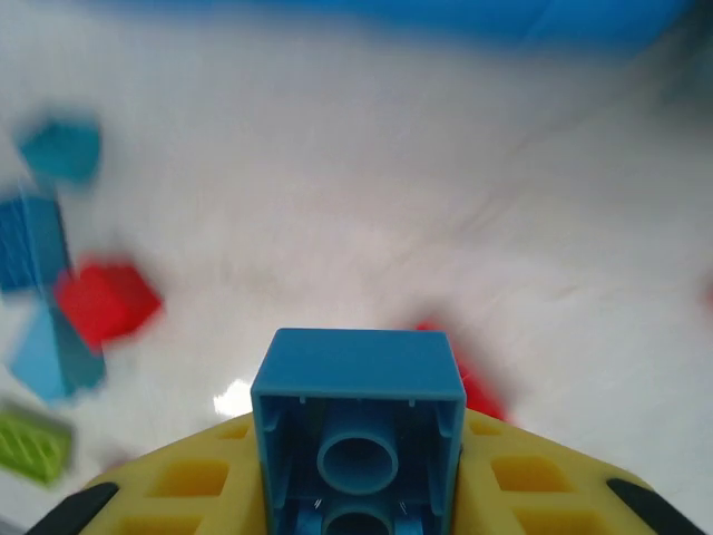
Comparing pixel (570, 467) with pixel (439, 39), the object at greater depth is pixel (439, 39).
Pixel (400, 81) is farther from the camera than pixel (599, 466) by 0.156 meters.
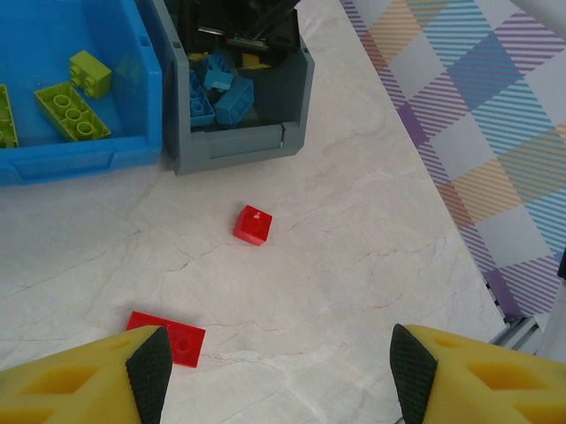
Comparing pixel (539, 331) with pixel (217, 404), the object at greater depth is pixel (539, 331).
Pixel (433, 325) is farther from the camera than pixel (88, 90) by 0.122 meters.
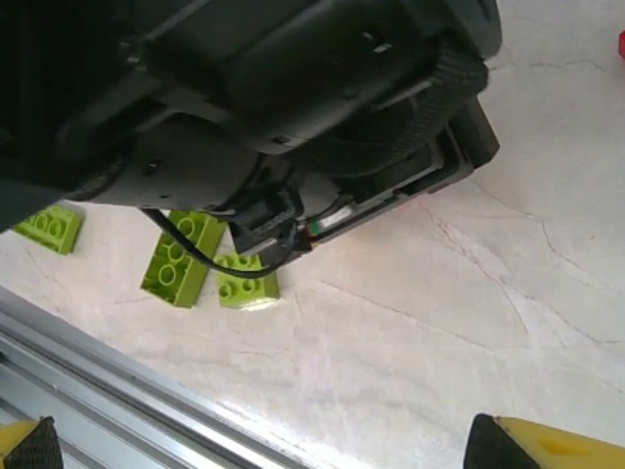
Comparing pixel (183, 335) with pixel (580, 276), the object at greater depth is pixel (183, 335).
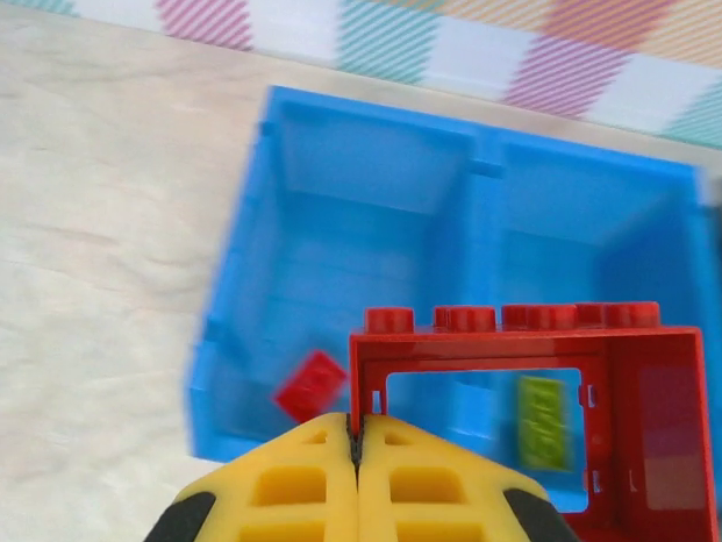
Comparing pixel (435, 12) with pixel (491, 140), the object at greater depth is pixel (435, 12).
